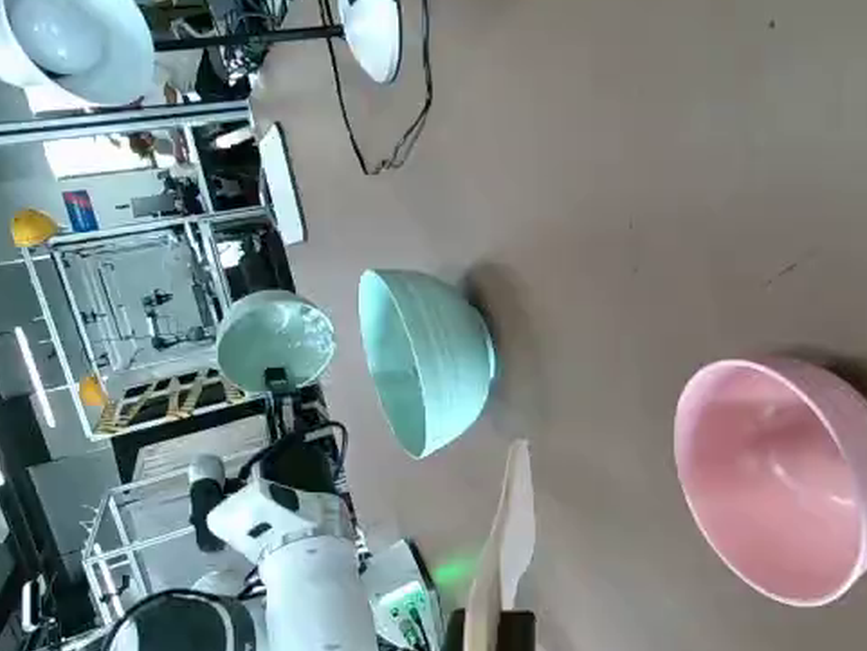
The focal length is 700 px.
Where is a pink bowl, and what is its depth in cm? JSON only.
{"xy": [783, 453], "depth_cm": 36.5}
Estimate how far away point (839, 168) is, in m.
0.306
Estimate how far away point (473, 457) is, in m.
0.873
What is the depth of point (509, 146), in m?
0.570
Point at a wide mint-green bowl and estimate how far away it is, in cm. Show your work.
Location: (428, 341)
Endpoints: (403, 270), (457, 437)
Span in pixels = √((457 - 403)² + (437 - 270)²) = 176 px
Actual span ≈ 16.7 cm
Depth = focal length · actual span / span in pixels = 700 · 16.7 / 176 = 66.4 cm
